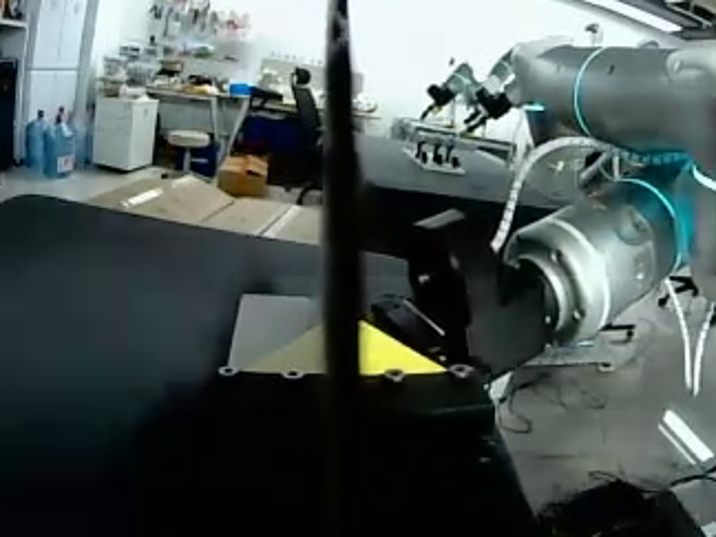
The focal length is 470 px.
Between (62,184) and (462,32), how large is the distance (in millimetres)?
4300

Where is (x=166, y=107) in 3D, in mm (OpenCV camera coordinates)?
(-1899, -1524, 4122)

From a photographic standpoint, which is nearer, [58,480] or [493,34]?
[58,480]

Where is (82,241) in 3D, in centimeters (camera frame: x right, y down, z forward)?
(-36.5, -1.8, 54.7)

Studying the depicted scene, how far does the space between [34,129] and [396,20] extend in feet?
12.410

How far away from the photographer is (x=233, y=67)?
4537 mm

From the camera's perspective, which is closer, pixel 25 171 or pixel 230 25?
pixel 25 171

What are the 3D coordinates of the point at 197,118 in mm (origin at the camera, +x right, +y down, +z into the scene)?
(-1575, -1421, 4192)

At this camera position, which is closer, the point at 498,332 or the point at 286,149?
the point at 498,332

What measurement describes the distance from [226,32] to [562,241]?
5.066 m

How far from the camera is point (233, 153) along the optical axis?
163.55 inches

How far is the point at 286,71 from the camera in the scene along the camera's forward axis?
4.369 m

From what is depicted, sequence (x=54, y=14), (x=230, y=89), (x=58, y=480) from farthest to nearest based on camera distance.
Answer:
(x=230, y=89), (x=54, y=14), (x=58, y=480)

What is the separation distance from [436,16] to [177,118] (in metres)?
2.979

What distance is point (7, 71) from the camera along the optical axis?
111.45 inches

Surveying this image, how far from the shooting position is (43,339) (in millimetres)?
350

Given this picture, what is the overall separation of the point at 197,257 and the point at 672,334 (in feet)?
9.131

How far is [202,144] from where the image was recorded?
3679 mm

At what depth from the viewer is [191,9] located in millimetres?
4293

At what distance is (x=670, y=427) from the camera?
5.080 ft

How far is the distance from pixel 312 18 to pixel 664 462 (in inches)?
191.19

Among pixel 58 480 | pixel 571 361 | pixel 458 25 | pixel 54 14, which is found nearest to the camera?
pixel 58 480

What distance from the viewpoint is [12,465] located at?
0.727ft
